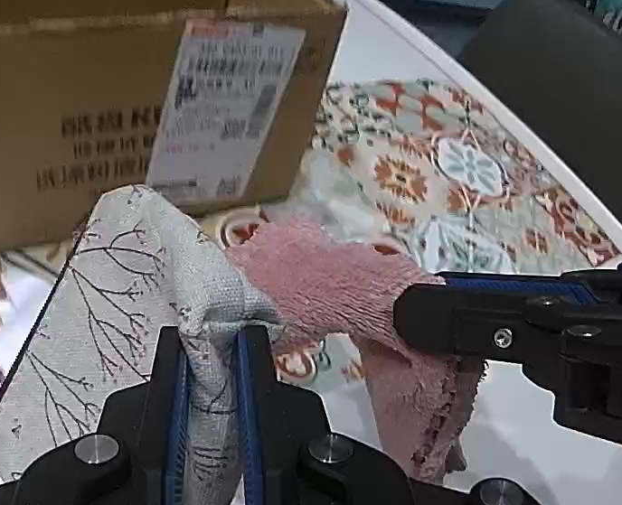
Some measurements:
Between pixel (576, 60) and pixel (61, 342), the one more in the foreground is pixel (61, 342).
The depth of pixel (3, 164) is 0.25 metres.
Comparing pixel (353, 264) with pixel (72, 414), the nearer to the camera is pixel (72, 414).
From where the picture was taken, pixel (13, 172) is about 0.26 metres away.
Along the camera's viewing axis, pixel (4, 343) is 0.24 metres out.
